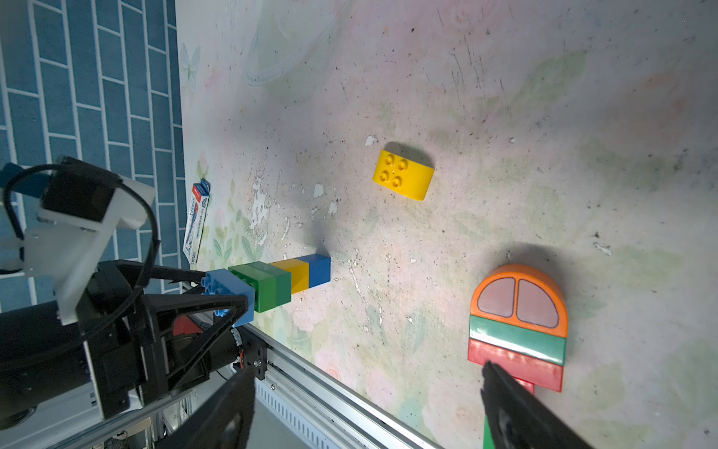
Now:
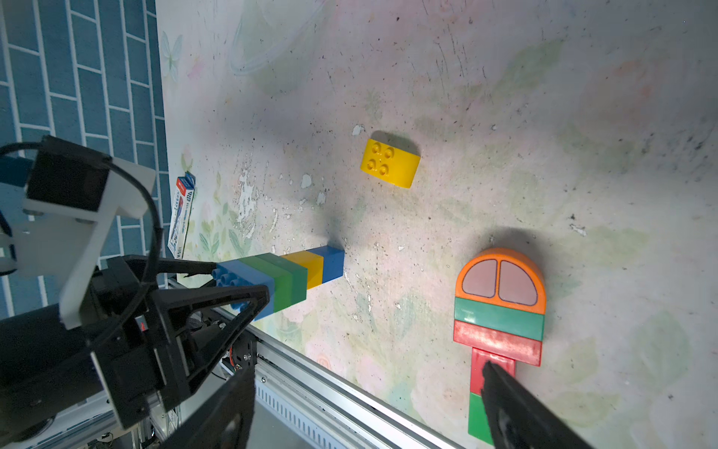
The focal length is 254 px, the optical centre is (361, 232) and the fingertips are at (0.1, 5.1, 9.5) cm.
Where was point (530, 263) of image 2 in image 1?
[550, 282]
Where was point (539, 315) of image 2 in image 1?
[560, 338]
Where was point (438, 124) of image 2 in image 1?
[453, 135]
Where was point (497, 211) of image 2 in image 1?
[514, 226]
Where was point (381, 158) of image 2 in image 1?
[394, 170]
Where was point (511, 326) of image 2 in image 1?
[529, 347]
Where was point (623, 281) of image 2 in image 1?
[653, 305]
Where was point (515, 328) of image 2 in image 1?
[534, 350]
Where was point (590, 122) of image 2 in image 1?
[616, 136]
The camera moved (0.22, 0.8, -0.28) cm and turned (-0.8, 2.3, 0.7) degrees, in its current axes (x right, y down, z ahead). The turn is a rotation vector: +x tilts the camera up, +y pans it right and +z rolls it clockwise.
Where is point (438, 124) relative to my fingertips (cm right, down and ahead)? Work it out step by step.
Same point in image 1: (453, 135)
Lens distortion: small
Without the rotation = (453, 135) rotated by (0.8, -2.3, -0.7) degrees = (441, 131)
Disparity in y = 131 - 124 = 7 px, too small to triangulate
Depth ≈ 23.9 cm
Right of the camera ≈ 7.3 cm
Down from the camera ≈ -9.5 cm
From the fingertips = (right, down, depth) - fingertips = (7.3, -9.5, 23.9) - (0.1, 5.1, 9.5) = (7.2, -14.6, 14.4) cm
Would the fingertips close on that exact spot? no
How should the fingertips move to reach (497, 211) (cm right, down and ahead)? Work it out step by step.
Same point in image 1: (514, 226)
Lens distortion: small, but non-square pixels can throw off triangulation
Depth ≈ 21.7 cm
Right of the camera ≈ 11.6 cm
Down from the camera ≈ -1.6 cm
From the fingertips = (right, down, depth) - fingertips = (11.6, -1.6, 21.7) - (0.1, 5.1, 9.5) = (11.5, -6.7, 12.2) cm
Would the fingertips close on that exact spot? no
